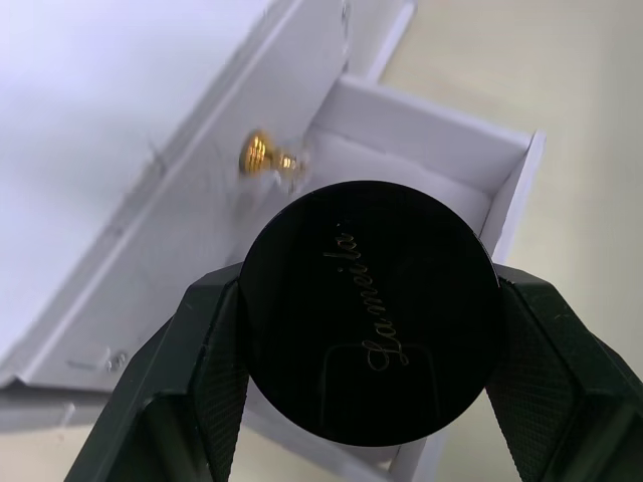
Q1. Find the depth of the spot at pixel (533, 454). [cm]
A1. It's 6.7 cm away.

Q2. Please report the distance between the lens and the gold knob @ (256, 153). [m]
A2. Estimated at 0.120 m.

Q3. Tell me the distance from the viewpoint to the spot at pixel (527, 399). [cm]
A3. Depth: 6.8 cm.

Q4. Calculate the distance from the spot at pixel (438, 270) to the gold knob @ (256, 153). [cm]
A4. 6.8 cm or so.

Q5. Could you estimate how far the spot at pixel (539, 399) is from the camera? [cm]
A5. It's about 6.4 cm away.

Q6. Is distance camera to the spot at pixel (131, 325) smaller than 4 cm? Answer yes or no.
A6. No.

